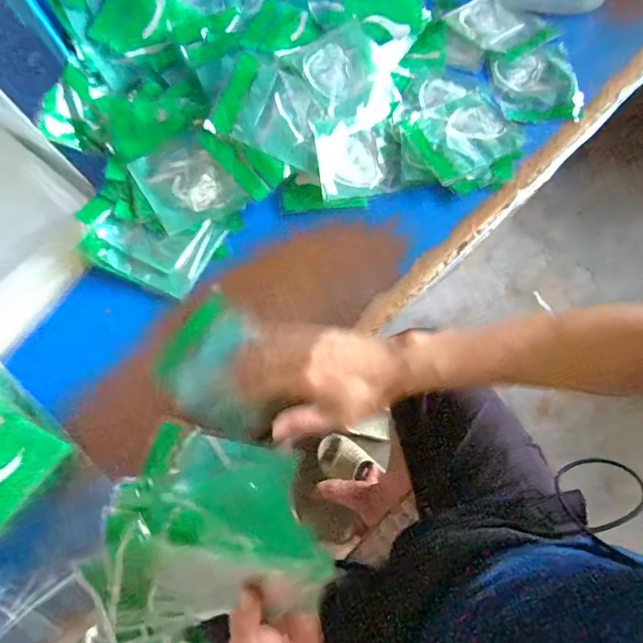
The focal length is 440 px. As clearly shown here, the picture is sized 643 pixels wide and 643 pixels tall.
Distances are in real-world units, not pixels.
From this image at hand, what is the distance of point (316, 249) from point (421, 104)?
24.7cm

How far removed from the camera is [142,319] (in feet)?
1.624

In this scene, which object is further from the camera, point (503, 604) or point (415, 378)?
point (503, 604)

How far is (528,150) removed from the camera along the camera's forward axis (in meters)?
0.522

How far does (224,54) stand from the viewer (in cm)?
53.3

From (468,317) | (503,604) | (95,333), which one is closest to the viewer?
(503,604)

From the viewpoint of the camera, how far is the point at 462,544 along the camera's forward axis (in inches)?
19.96

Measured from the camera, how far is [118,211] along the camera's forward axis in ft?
1.692

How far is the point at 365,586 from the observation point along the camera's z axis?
1.692ft

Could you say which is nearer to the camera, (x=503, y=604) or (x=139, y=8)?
(x=503, y=604)

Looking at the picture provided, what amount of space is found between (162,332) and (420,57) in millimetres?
500

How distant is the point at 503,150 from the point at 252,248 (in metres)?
0.329

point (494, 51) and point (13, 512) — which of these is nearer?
point (13, 512)

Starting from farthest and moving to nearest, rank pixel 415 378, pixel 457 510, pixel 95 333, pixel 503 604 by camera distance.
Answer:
1. pixel 457 510
2. pixel 95 333
3. pixel 503 604
4. pixel 415 378

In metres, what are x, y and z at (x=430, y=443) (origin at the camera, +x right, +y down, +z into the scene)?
(0.157, 0.174, 0.625)

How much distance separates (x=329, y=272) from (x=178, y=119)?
0.259 m

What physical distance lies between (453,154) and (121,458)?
497mm

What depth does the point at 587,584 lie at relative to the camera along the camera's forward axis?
39.1cm

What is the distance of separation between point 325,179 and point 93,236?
27.0 cm

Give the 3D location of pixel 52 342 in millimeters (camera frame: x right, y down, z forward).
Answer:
(-286, 22, 487)

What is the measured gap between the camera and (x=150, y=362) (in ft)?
1.555

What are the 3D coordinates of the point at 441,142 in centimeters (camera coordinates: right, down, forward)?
(14.8, -22.1, 52.8)

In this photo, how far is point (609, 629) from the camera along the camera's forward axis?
0.368 metres
